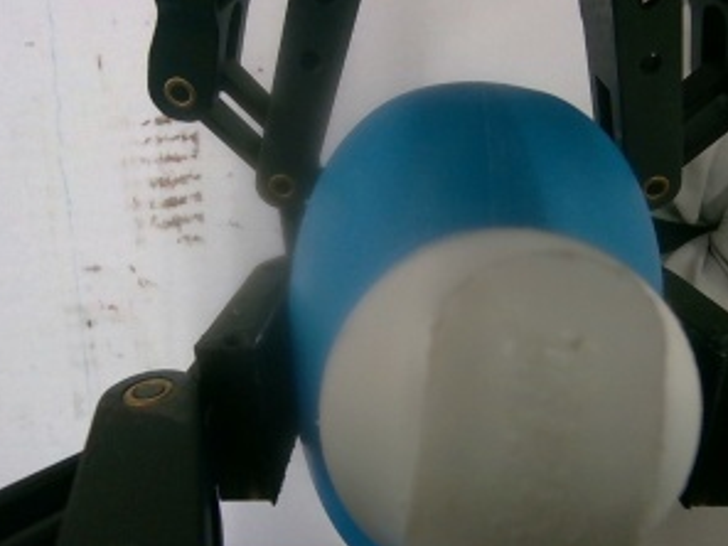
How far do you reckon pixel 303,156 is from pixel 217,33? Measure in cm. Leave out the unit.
1.9

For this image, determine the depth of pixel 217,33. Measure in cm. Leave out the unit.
7.0

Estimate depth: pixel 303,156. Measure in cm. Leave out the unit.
7.8

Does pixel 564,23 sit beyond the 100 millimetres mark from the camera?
yes

